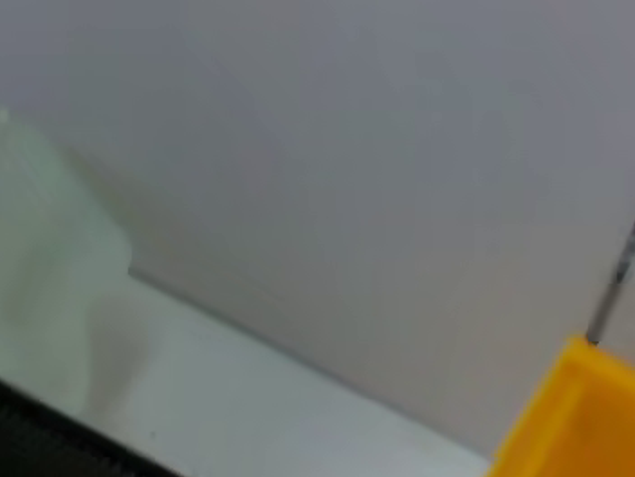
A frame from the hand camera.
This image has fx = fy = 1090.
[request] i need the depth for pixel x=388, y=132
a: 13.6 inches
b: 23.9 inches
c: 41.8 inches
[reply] a
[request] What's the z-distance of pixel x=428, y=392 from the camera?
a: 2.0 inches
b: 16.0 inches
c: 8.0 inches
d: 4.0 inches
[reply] b
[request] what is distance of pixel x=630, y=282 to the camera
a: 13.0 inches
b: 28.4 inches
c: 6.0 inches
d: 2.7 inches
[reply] a
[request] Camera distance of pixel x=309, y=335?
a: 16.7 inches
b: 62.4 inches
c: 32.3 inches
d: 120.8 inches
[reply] a
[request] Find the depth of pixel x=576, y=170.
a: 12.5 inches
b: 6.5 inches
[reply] a
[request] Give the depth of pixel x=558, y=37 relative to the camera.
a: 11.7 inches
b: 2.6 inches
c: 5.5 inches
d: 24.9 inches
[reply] a
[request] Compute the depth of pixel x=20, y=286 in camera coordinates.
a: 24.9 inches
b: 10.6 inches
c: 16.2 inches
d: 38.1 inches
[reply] c
